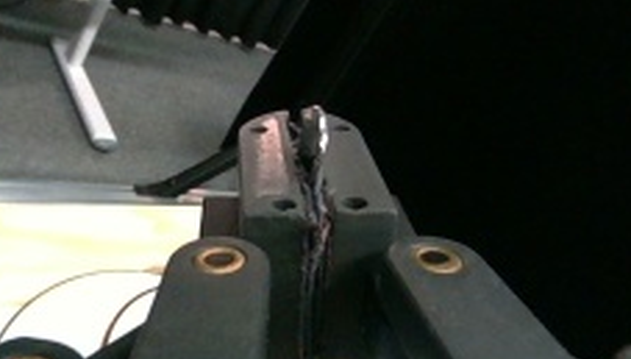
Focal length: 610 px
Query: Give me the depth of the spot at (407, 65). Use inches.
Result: 56.2 inches
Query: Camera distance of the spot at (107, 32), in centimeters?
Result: 210.3 centimeters
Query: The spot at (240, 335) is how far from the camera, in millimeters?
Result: 62 millimeters
